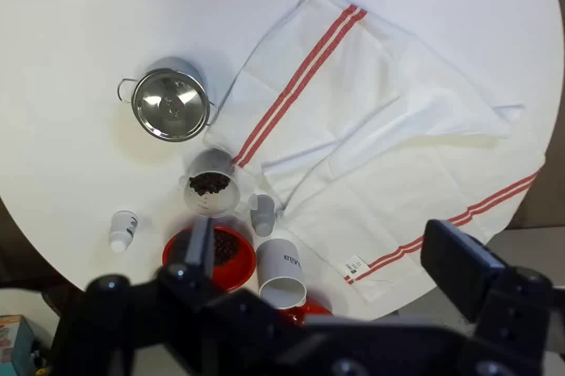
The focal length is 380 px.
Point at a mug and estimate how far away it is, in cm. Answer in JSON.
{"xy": [279, 261], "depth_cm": 67.9}
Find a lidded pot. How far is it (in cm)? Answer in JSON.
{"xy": [170, 107], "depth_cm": 50.5}
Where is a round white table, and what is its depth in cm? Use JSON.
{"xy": [49, 104], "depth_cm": 56.9}
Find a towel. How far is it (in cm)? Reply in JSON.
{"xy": [374, 193], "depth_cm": 67.3}
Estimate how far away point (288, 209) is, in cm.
67.3
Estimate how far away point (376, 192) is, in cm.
67.2
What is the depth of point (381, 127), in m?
0.596
